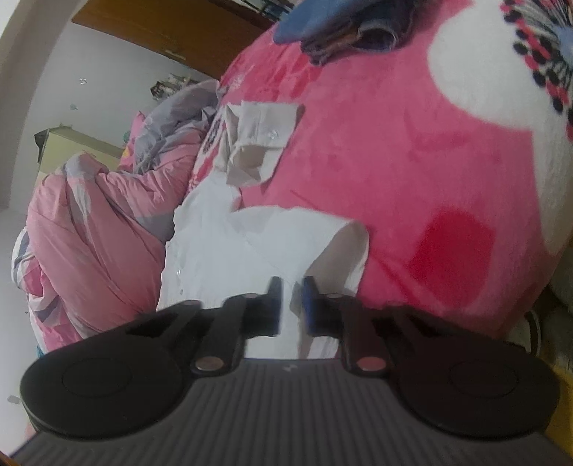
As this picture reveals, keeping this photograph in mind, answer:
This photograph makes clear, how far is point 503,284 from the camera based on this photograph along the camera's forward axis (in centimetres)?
9.5

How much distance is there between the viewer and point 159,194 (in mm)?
736

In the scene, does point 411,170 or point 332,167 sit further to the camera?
point 332,167

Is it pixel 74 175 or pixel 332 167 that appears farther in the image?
pixel 74 175

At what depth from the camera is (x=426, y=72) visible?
0.150 meters

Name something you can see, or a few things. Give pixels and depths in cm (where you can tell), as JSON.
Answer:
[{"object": "shirt", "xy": [226, 257]}, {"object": "crumpled sleeve cuff", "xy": [263, 139], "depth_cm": 33.9}]

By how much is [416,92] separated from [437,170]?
0.064m

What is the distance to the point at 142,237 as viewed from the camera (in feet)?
2.370

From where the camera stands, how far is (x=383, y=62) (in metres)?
0.191

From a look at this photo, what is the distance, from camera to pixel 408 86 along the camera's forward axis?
0.162m

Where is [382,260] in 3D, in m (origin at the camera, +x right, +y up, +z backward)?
(0.056, -0.016, -0.156)

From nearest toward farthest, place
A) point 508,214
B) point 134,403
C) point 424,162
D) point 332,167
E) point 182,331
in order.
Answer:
point 134,403 → point 182,331 → point 508,214 → point 424,162 → point 332,167

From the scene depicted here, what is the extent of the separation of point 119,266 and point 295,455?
0.781 metres

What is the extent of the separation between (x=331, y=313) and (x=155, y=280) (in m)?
0.761

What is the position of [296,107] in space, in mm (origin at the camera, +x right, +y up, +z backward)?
(12, 148, -300)

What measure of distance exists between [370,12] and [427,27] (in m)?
0.049

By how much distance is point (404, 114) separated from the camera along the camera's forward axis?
0.160 m

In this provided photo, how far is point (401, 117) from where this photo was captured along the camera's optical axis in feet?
0.532
